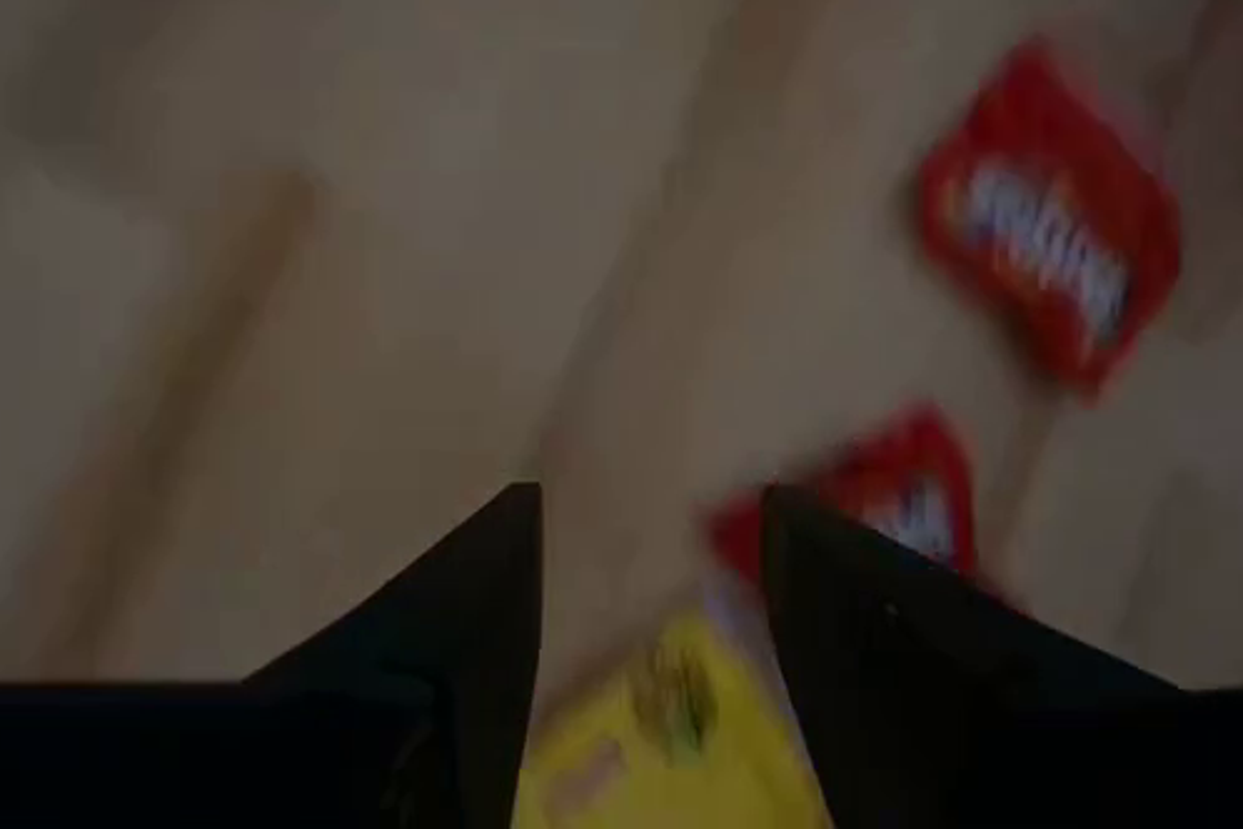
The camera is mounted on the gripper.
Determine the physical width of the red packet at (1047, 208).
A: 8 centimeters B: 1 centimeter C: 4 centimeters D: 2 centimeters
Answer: A
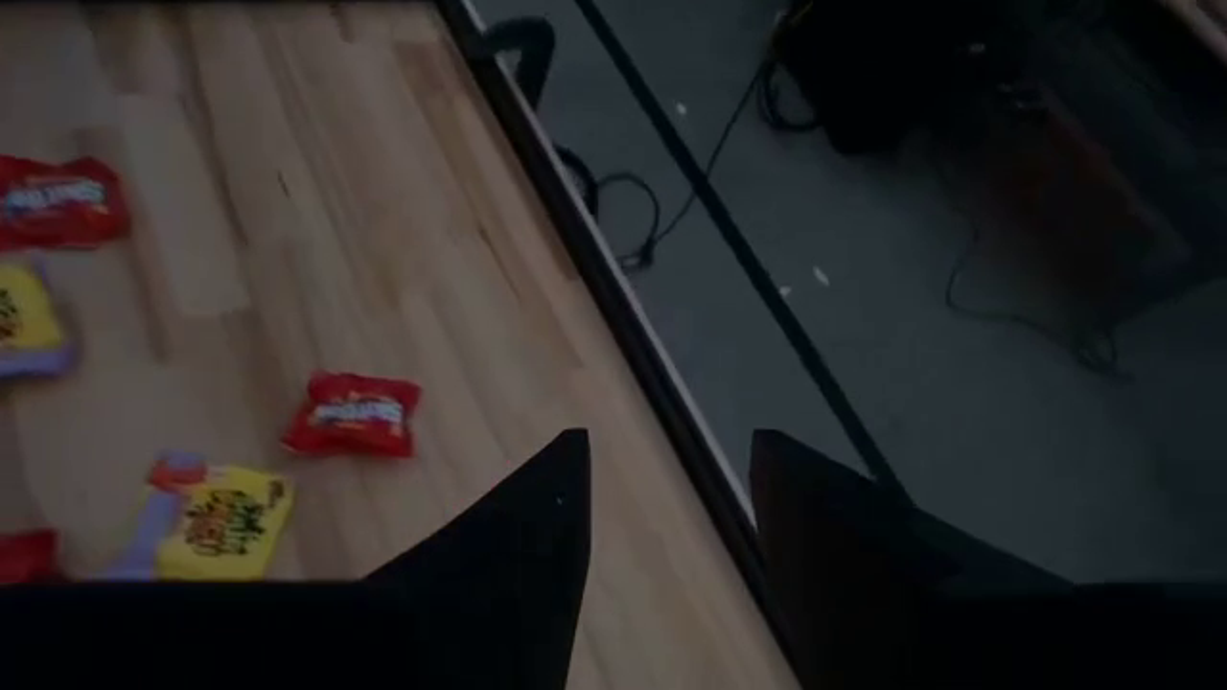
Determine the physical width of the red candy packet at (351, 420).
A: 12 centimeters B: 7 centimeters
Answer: B
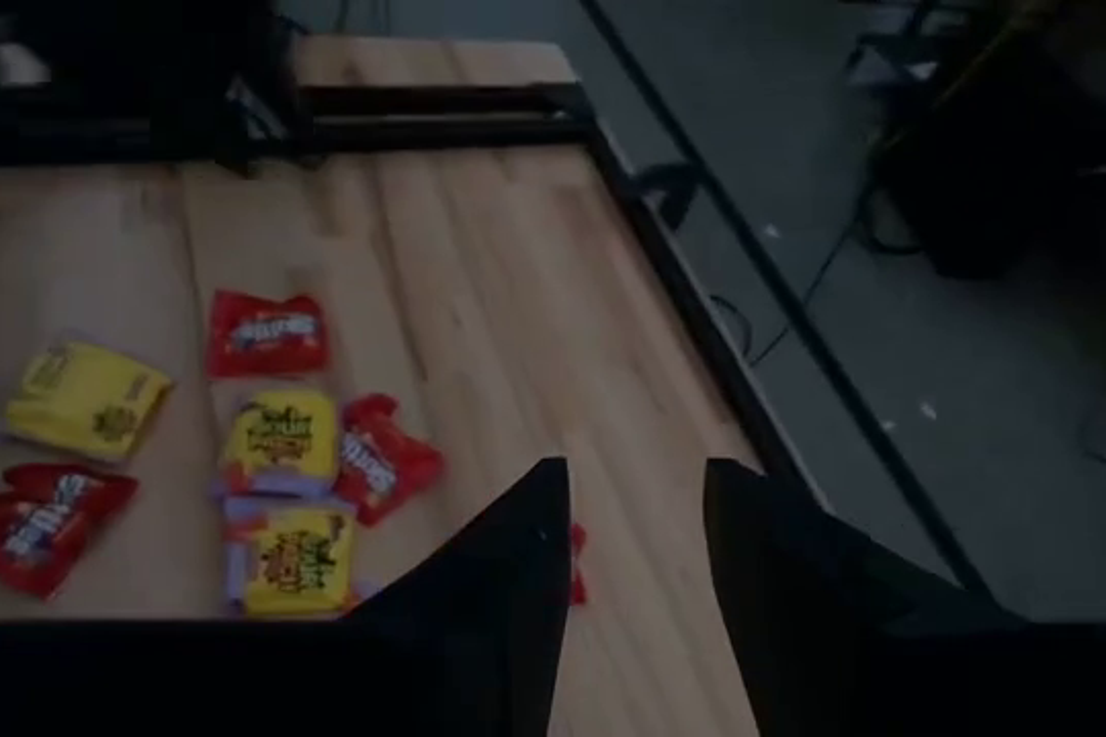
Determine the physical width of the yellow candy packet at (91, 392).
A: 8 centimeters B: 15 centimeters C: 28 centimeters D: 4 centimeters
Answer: A
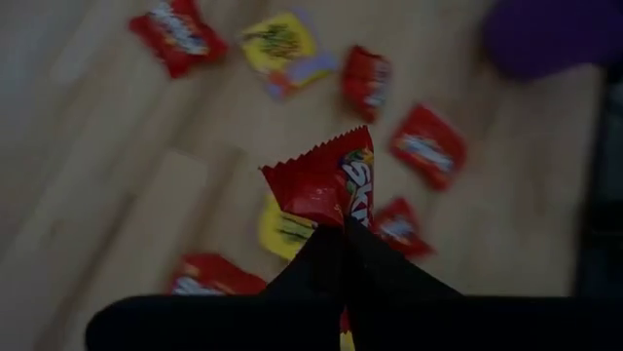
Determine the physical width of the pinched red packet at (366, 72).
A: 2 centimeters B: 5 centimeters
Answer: B
